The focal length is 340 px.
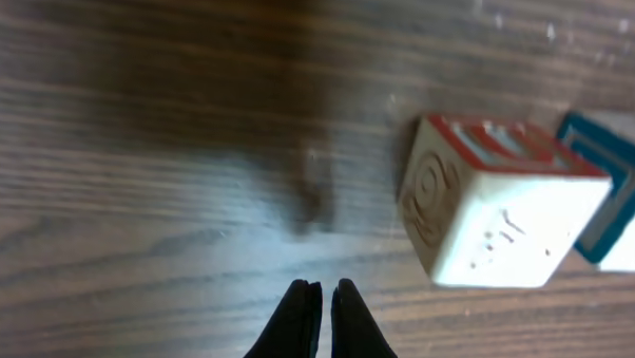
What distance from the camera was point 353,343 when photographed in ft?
0.20

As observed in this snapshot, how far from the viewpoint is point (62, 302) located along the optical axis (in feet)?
0.39

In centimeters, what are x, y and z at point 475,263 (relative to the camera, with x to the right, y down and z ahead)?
(3.5, 1.9, 7.7)

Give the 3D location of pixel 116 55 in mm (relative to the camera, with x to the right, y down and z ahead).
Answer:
(-45, -28, 75)

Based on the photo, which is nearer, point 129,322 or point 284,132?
point 284,132

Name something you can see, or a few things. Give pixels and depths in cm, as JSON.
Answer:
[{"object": "red-topped cube", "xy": [493, 202], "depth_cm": 6.8}, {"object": "blue-edged cube", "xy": [614, 202], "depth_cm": 7.8}]

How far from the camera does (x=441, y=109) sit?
8.9 cm

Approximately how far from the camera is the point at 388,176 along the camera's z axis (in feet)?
0.33

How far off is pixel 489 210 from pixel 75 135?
9.8 centimetres

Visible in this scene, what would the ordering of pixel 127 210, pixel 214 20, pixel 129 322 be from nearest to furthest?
pixel 214 20 → pixel 127 210 → pixel 129 322

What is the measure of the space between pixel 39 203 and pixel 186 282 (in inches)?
1.93

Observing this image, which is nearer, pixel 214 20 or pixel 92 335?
pixel 214 20

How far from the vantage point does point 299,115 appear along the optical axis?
0.285ft

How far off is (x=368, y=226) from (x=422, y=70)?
5.0 centimetres

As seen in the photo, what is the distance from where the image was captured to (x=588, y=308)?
0.14 meters

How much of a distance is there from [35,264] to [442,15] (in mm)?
137

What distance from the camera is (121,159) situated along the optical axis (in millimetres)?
89

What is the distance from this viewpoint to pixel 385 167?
0.319 feet
